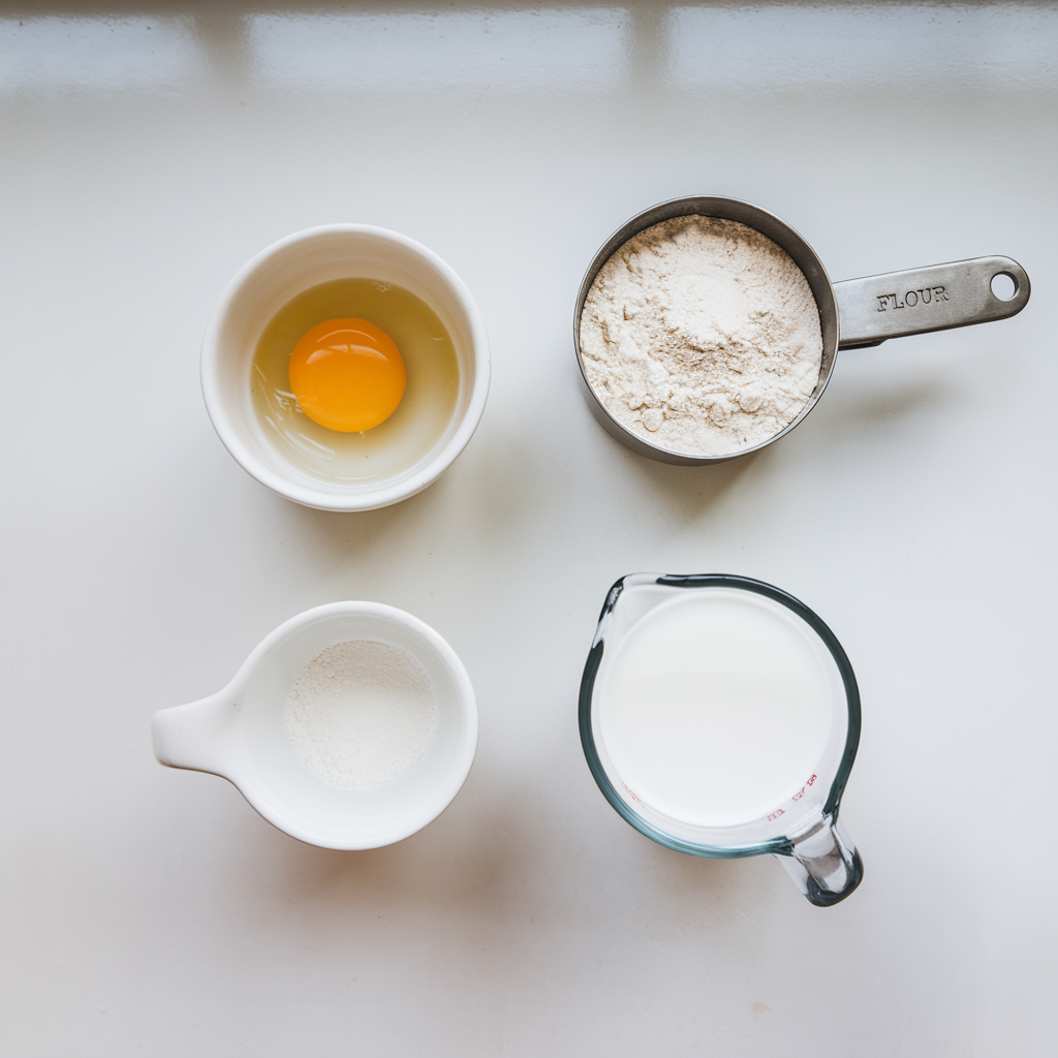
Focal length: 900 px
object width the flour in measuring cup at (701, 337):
8.0 cm.
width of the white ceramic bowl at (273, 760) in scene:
7.6 cm.
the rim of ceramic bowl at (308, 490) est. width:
8.7 cm.
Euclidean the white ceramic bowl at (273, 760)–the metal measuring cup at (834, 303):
23.7 cm.
